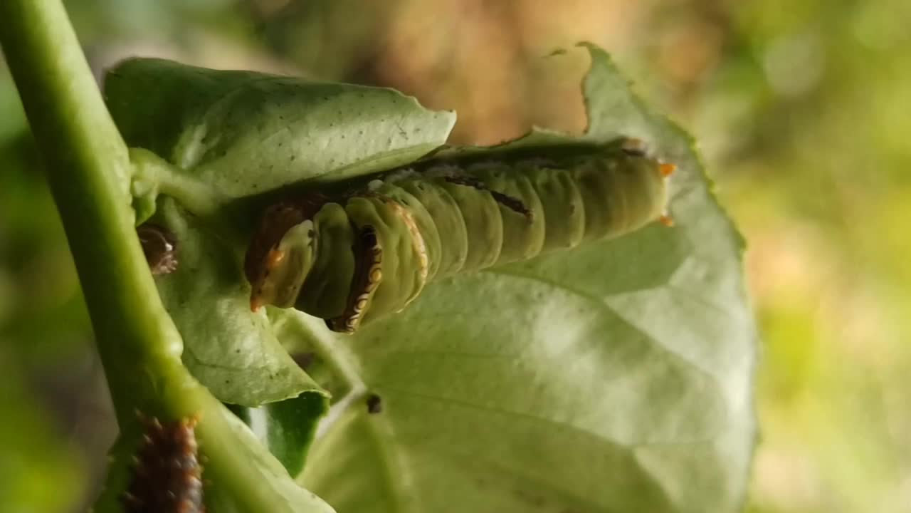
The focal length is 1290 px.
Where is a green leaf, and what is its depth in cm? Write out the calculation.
Location: (266, 124)
Endpoints: (110, 110), (444, 140)
Size in pixels = √((444 - 110)² + (140 - 110)²) = 335 px
Real size ≈ 3.1 cm
Distance = focal length · real size / size in pixels = 1290 · 3.1 / 335 = 11.9 cm
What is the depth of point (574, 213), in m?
0.162
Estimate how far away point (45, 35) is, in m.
0.098
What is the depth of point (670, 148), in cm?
15.7
